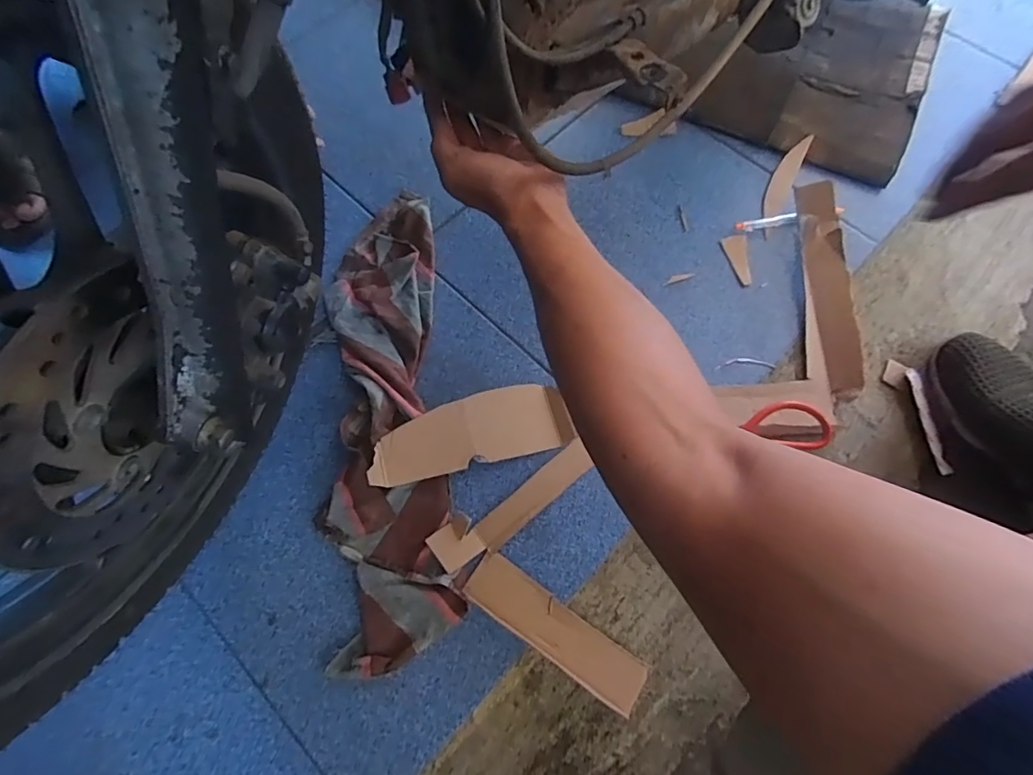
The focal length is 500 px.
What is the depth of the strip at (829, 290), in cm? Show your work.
Edge pixels: (811, 183), (847, 398)
Real size: about 24.8 cm
Apparent size = sqrt((847 - 811)^2 + (398 - 183)^2) = 218 px
Distance from the camera = focal length * real size / apparent size = 500 * 24.8 / 218 = 56.9 cm
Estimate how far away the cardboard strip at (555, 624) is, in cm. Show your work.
Edge pixels: (475, 569), (638, 694)
Real size: about 18.8 cm
Apparent size = sqrt((638 - 475)^2 + (694 - 569)^2) = 205 px
Distance from the camera = focal length * real size / apparent size = 500 * 18.8 / 205 = 45.9 cm
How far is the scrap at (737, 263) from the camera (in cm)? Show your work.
Edge pixels: (736, 234), (742, 287)
Real size: about 6.3 cm
Apparent size = sqrt((742 - 736)^2 + (287 - 234)^2) = 53 px
Distance from the camera = focal length * real size / apparent size = 500 * 6.3 / 53 = 59.4 cm
